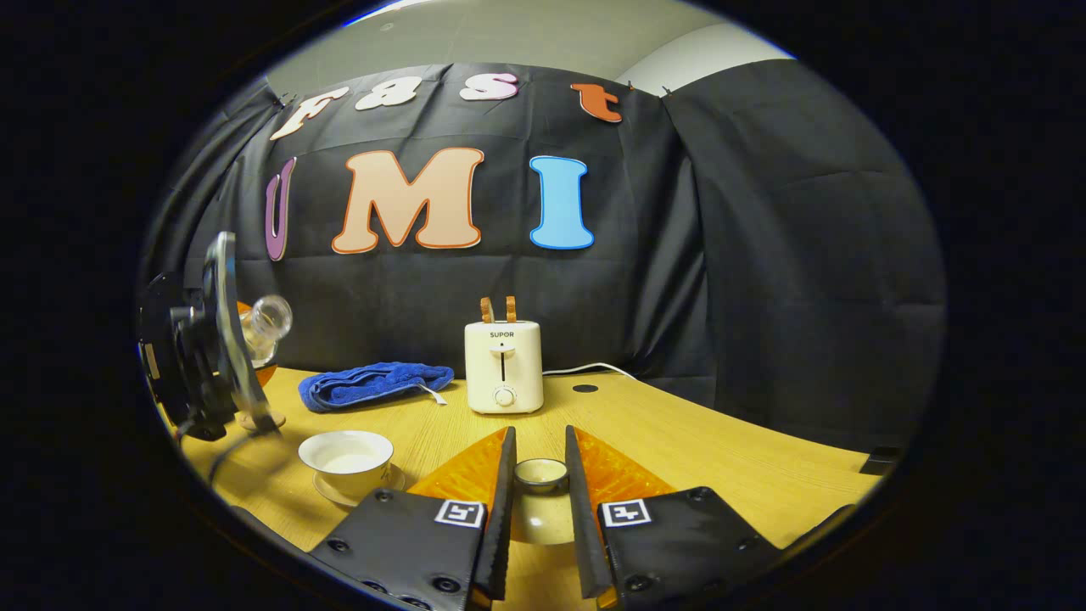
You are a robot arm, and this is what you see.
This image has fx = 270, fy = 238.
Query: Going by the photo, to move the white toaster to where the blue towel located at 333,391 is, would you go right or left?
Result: Left.
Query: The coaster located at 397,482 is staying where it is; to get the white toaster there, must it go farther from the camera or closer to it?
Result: Closer.
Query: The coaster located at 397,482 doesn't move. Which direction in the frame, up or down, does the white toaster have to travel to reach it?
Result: Down.
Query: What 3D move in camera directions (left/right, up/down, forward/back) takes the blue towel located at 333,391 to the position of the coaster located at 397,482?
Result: 9.5 in right; 0.7 in down; 7.2 in back.
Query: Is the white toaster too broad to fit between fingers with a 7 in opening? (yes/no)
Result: No.
